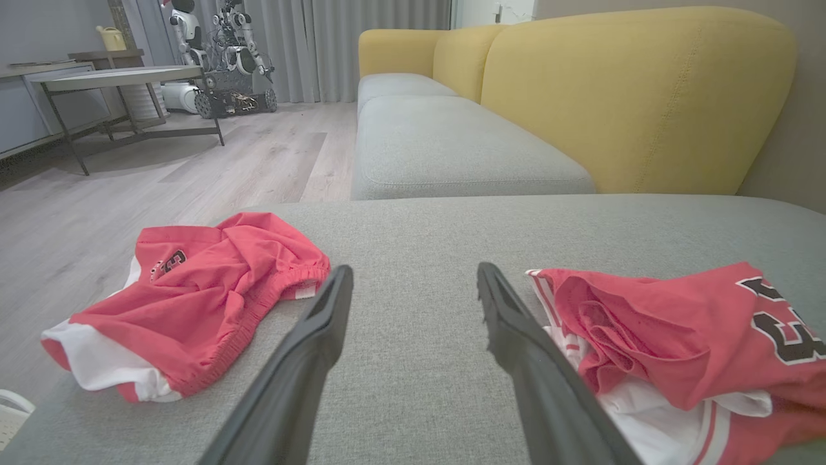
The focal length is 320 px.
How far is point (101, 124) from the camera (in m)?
1.998
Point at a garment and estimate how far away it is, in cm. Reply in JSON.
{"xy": [153, 343], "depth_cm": 21.1}
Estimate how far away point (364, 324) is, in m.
0.273
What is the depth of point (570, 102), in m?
0.869
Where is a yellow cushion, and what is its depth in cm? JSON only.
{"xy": [649, 88], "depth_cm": 62.5}
